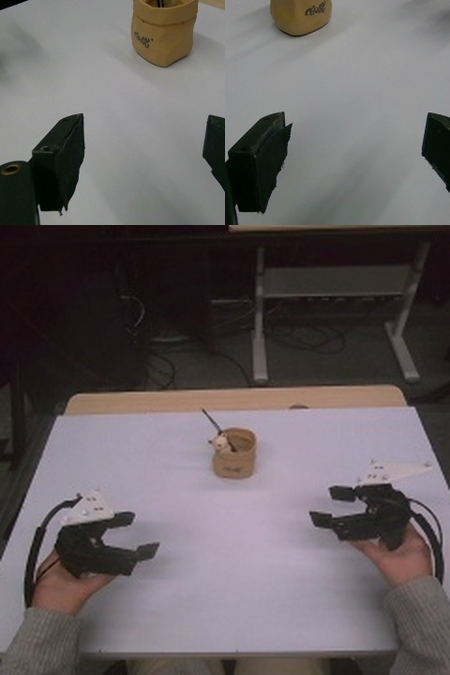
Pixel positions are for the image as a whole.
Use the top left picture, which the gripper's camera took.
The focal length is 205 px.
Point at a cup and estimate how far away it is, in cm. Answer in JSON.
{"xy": [164, 30], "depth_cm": 22.9}
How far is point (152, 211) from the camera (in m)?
0.157
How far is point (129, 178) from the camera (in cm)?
17.7
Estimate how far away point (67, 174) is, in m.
0.077
